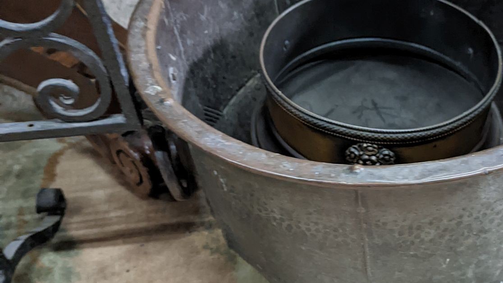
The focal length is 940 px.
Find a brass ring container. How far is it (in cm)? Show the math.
Location: (379, 77)
Edge pixels: (261, 71), (499, 83)
Size in the image = √((499 - 261)² + (83 - 71)²) = 238 px
Actual size ≈ 22.1 cm
Distance = focal length × actual size / size in the image = 940 × 22.1 / 238 = 87.3 cm
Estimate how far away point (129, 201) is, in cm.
90.4
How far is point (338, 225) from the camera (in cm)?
64.5
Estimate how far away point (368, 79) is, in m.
0.893
